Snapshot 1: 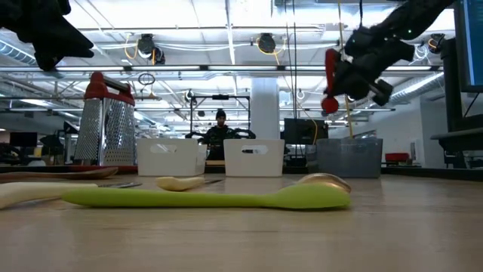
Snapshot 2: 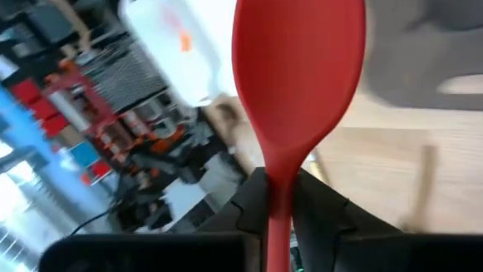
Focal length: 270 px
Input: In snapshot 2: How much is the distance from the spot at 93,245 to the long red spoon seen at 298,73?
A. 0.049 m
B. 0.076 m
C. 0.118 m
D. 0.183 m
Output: B
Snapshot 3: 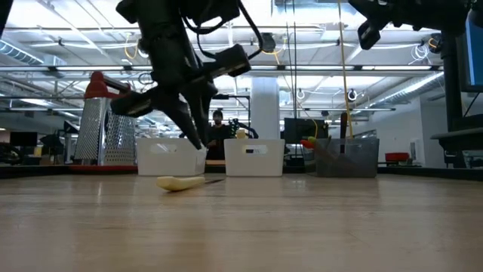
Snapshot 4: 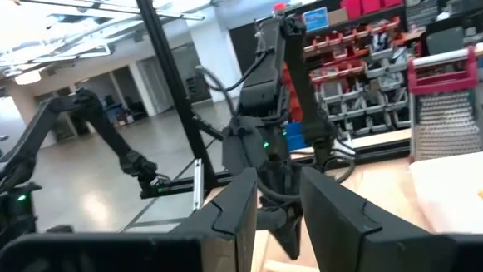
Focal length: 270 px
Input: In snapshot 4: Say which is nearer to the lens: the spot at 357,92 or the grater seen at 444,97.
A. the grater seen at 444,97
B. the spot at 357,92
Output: A
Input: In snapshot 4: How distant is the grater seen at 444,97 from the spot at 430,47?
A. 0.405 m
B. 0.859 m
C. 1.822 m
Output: C
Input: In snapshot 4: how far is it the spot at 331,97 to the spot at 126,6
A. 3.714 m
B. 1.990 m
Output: A
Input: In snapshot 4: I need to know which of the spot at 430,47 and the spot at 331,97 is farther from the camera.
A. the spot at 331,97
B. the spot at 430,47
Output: A
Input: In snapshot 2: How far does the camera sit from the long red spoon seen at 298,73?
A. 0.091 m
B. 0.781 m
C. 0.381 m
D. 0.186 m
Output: A
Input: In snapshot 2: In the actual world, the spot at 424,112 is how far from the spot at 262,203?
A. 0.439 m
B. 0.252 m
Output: B
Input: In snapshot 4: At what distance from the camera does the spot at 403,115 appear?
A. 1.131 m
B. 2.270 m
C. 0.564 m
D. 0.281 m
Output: B
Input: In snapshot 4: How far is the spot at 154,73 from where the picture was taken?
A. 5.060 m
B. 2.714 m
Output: A
